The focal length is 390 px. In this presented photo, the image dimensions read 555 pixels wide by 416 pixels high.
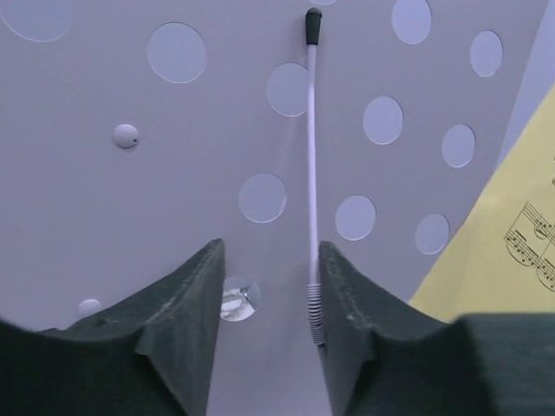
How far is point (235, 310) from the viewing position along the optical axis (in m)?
0.162

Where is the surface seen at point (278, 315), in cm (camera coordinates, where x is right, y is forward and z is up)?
(0.1, 17.0, -4.6)

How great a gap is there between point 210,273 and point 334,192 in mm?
69

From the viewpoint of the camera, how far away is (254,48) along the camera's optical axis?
0.147 metres

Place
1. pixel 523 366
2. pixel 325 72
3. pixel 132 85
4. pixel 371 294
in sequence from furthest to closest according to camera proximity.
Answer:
pixel 325 72 > pixel 132 85 > pixel 371 294 > pixel 523 366

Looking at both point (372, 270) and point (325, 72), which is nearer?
point (325, 72)

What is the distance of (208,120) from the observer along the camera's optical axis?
147 millimetres

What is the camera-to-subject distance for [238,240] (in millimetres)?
158

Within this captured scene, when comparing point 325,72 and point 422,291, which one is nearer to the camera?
point 325,72

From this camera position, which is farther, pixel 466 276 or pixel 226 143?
pixel 466 276

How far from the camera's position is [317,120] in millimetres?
160

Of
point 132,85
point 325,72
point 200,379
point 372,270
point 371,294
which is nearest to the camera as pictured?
point 371,294

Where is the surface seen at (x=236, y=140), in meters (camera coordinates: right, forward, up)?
(-0.016, 0.152, 0.026)

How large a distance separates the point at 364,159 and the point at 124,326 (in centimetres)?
12.5

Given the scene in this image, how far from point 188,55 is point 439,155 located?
11.9 cm

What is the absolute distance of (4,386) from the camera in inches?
1.66

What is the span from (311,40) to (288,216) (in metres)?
0.070

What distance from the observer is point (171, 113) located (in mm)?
142

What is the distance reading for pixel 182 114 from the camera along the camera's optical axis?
0.144 meters

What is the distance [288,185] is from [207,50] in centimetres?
6.0

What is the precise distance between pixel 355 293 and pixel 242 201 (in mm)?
75

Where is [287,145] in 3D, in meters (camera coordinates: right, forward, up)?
(0.004, 0.158, 0.025)

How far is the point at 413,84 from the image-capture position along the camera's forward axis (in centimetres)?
16.9
